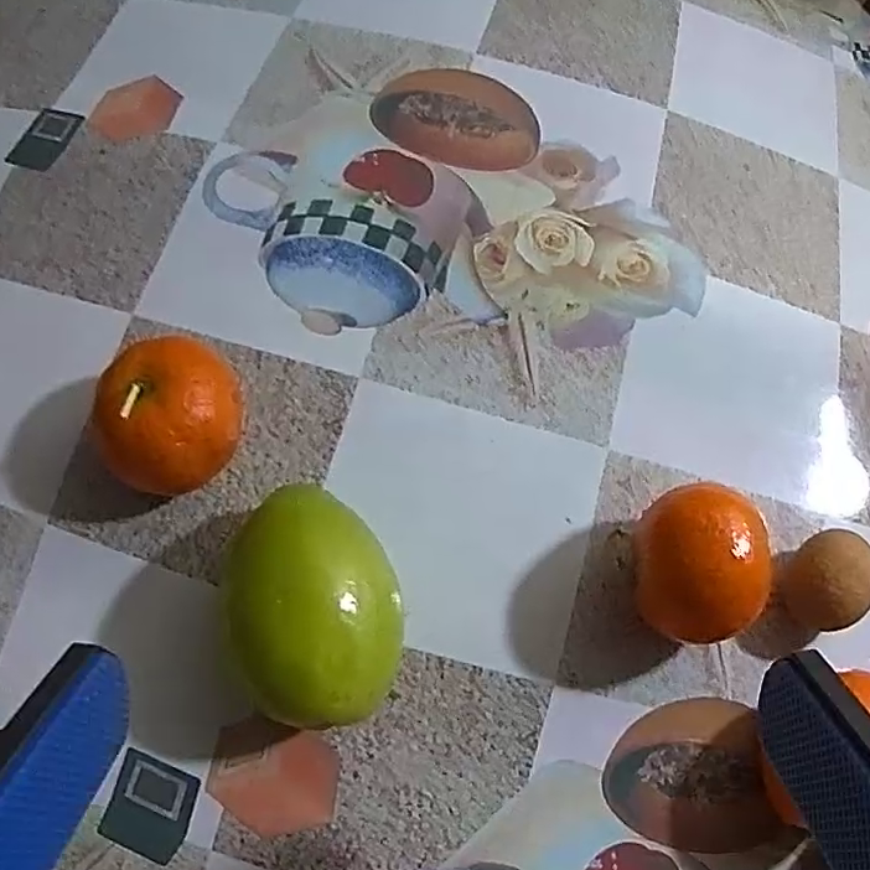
Would the green fruit at <310, 586> make it through a 7.6 cm-wide passage? Answer: Yes
The small orange at <165, 424> — depth in centimetres? Tell me briefly. Answer: The depth of the small orange at <165, 424> is 15.9 cm.
Camera distance of the green fruit at <310, 586> in centimetres? Use a full sentence. Answer: The distance from the camera to the green fruit at <310, 586> comes out to 14.4 cm.
